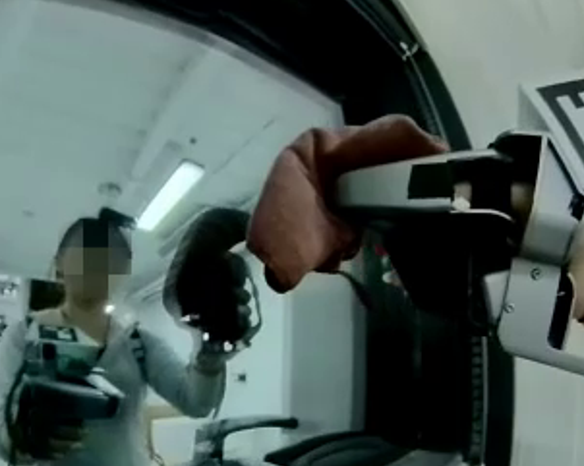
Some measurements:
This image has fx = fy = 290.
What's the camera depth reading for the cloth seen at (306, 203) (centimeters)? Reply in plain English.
18.5 cm from the camera.
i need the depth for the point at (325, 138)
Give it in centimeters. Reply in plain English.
21.0 cm, roughly.
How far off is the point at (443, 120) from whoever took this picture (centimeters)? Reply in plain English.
Looks like 54.7 cm.
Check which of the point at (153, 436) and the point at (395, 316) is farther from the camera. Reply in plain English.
The point at (153, 436) is further away.
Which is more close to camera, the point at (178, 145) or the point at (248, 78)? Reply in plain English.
The point at (248, 78) is closer.
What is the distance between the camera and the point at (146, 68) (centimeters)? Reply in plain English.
I'd say 163.3 cm.
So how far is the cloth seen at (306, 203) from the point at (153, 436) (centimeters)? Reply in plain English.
My estimate is 357.1 cm.
